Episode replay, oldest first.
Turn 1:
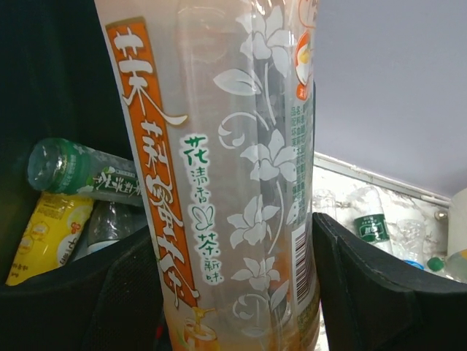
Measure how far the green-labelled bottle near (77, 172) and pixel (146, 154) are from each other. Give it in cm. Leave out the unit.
32.1
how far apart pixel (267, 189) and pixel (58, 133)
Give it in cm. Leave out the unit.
39.3
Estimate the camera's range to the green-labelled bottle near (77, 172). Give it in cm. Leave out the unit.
37.1
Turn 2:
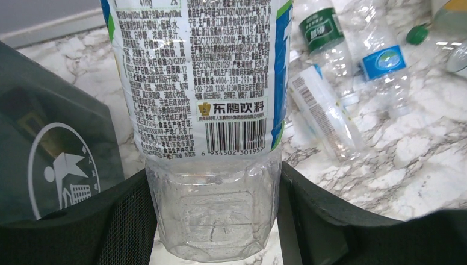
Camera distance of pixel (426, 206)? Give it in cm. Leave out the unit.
47.5
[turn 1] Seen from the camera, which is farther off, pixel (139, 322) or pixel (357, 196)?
pixel (357, 196)
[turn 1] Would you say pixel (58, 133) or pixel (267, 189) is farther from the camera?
pixel (58, 133)
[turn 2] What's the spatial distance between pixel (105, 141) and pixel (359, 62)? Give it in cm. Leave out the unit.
46.9
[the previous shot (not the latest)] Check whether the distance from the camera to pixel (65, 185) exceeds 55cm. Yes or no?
no
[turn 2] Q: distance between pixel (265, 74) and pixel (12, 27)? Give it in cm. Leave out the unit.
58.4
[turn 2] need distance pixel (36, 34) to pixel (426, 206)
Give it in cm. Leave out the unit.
78.6
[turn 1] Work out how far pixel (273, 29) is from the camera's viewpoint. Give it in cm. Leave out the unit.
7.4
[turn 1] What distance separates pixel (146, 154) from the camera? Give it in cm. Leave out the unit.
8.8
